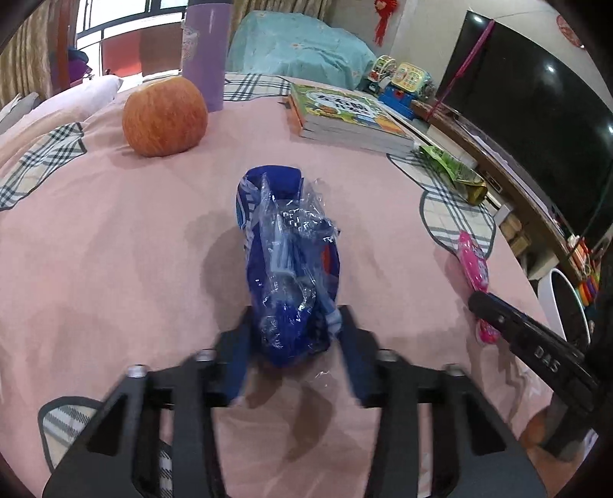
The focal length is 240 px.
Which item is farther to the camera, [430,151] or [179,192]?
[430,151]

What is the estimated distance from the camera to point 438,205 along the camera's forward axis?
0.763ft

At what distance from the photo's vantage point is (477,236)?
0.217 meters

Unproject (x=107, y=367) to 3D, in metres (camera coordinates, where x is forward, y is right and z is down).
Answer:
(0.084, -0.099, 0.061)

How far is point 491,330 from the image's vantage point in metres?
0.130

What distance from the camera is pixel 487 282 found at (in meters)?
0.146

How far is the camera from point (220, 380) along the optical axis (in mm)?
68

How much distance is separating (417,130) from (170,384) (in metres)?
1.371

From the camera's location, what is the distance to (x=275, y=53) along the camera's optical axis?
1.122 meters

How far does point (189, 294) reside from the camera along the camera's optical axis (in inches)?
4.79

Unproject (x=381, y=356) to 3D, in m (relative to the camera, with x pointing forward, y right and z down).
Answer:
(0.079, 0.033, 0.039)

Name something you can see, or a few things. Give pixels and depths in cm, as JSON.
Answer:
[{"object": "apple", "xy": [165, 116], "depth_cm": 16.3}, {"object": "blue wrapper", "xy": [287, 264], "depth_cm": 9.6}, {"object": "pink bedspread", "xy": [114, 249], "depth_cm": 12.5}]

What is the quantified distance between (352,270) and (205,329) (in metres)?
0.098

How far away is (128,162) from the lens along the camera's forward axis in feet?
0.579

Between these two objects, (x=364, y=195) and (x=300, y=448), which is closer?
(x=300, y=448)

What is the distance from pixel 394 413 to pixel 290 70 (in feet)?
5.030

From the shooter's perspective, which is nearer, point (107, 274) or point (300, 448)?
point (300, 448)

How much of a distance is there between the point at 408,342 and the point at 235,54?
2178 mm
